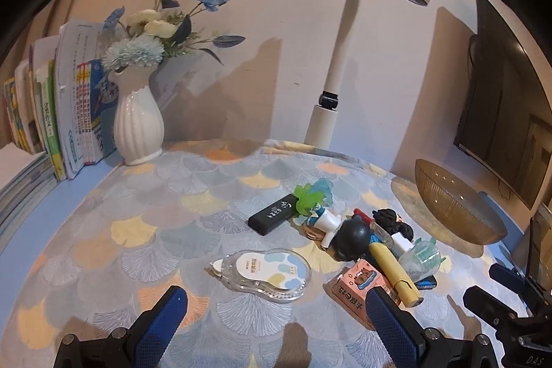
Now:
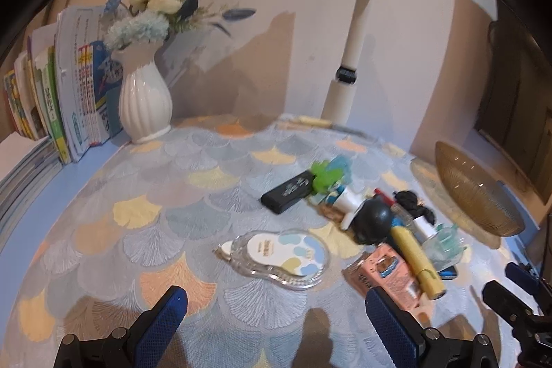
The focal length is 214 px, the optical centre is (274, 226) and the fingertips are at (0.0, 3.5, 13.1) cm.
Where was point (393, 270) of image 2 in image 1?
[371, 282]
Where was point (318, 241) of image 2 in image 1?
[301, 259]
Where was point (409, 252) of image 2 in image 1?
[386, 266]
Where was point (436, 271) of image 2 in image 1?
[413, 282]
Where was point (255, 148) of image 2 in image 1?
[242, 173]
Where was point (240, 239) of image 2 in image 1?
[229, 258]
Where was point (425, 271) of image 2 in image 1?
[402, 281]
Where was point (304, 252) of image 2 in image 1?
[288, 268]
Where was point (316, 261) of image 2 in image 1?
[299, 276]
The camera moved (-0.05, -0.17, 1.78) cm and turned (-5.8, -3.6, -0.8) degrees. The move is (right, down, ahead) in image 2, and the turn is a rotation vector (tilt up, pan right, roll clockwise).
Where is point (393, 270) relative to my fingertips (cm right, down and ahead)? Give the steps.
Same point in image 1: (371, 282)
Lens distortion: too large to triangulate
Depth by eye ~ 14.7 cm
Right of the camera ~ 9.4 cm
Down from the camera ~ 3.5 cm
From the fingertips = (right, down, depth) - fingertips = (9.4, 3.5, 14.7) - (0.0, 3.5, 13.1) = (9.4, 0.0, 1.6) cm
Between the fingers? no
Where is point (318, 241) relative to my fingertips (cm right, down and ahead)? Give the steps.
Same point in image 1: (301, 259)
Lens distortion: small
Without the rotation = (301, 259) rotated by (5.8, 3.6, 0.8) degrees = (314, 238)
Shift in x = 314 - 318 = -4 px, too small to triangulate
Depth by eye ~ 16.1 cm
Right of the camera = (x - centre x) * depth / focal length = (318 - 274) * 16.1 / 214 = 3.3 cm
Down from the camera = (y - centre y) * depth / focal length = (241 - 226) * 16.1 / 214 = 1.1 cm
From the fingertips = (right, down, depth) - fingertips = (3.3, 1.1, 16.1) - (0.0, 3.5, 13.1) = (3.3, -2.4, 3.0) cm
Between the fingers? no
